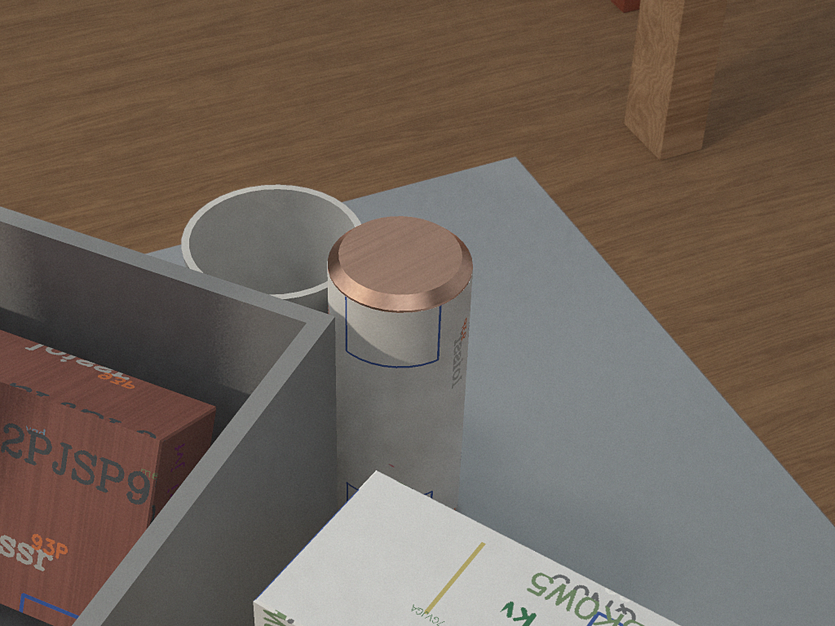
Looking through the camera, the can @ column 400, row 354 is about 574mm away.
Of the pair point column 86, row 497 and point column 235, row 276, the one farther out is point column 235, row 276.
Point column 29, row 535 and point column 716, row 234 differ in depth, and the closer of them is point column 29, row 535.
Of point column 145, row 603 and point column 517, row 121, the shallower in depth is point column 145, row 603.
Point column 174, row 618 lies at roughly 518mm from the camera.
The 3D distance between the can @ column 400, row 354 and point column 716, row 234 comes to 1376mm.
